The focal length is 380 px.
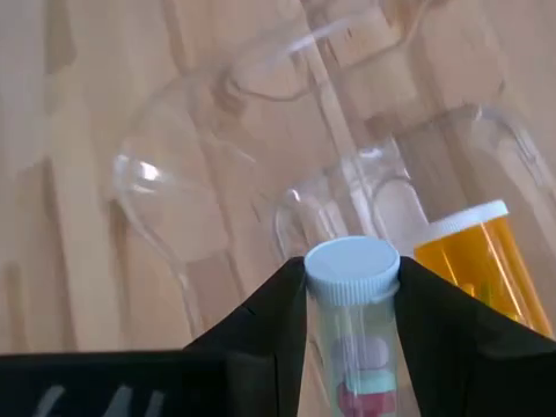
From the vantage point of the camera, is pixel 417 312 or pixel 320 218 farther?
pixel 320 218

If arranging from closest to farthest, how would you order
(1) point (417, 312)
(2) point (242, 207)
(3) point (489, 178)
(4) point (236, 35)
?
(1) point (417, 312)
(3) point (489, 178)
(2) point (242, 207)
(4) point (236, 35)

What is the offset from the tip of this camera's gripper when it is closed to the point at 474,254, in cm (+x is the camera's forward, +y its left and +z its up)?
(5.0, -6.4, -0.2)

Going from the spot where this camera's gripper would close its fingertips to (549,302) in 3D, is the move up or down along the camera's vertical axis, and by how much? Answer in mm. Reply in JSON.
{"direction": "down", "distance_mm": 27}

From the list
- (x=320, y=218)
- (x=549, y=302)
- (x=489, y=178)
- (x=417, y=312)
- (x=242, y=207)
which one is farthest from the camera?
(x=242, y=207)

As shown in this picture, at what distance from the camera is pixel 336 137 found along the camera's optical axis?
0.223m

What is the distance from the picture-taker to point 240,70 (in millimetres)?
261

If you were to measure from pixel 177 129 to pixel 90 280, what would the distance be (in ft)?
0.402

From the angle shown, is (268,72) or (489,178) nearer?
(489,178)

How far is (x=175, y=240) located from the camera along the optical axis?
254mm

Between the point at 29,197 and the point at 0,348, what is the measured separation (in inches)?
4.49

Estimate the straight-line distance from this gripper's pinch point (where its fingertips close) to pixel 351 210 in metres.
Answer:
0.106

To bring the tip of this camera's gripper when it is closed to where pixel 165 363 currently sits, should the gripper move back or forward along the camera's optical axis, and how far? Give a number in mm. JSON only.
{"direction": "back", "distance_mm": 72}

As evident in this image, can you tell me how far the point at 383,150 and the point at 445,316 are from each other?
15.6 cm

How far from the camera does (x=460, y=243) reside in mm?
159

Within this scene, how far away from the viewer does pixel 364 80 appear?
0.223 meters

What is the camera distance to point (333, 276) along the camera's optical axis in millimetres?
91

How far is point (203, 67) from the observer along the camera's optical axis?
0.902 ft

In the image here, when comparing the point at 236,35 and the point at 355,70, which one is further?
the point at 236,35

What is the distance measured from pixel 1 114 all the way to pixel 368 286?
1.282 ft

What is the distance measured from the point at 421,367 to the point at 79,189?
11.36 inches

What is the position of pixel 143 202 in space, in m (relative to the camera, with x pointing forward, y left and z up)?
(0.271, 0.093, 0.004)

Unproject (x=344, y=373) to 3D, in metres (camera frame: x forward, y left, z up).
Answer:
(0.098, -0.018, -0.044)

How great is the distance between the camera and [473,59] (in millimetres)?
199

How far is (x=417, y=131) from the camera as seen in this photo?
20.4 centimetres

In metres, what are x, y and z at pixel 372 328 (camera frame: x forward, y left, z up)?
(0.091, -0.024, -0.030)

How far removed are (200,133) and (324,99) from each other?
89mm
